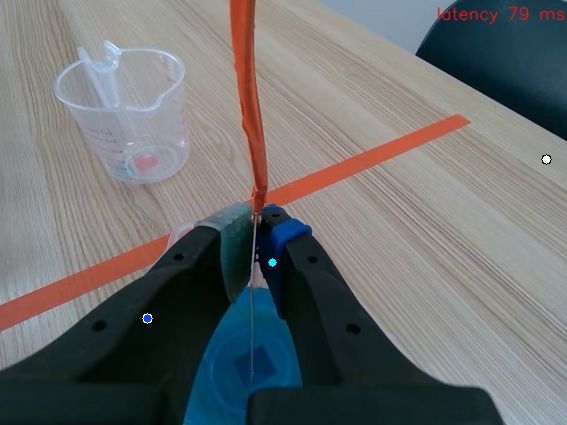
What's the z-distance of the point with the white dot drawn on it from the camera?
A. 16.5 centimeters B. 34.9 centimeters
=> B
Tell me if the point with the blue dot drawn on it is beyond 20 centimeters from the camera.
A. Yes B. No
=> B
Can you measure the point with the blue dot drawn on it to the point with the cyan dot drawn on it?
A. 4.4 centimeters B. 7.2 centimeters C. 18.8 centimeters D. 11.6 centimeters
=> A
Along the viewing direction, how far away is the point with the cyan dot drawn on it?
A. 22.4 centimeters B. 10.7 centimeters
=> B
